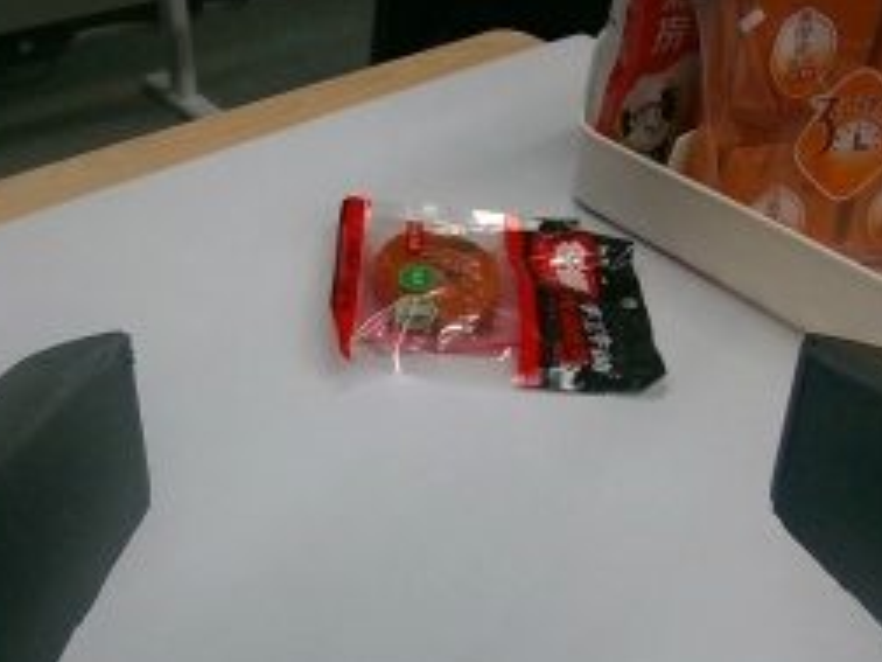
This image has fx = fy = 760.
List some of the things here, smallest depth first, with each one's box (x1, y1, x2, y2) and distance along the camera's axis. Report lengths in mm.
1. red black snack package: [518, 224, 665, 392], 360 mm
2. red snack bag: [329, 196, 665, 392], 365 mm

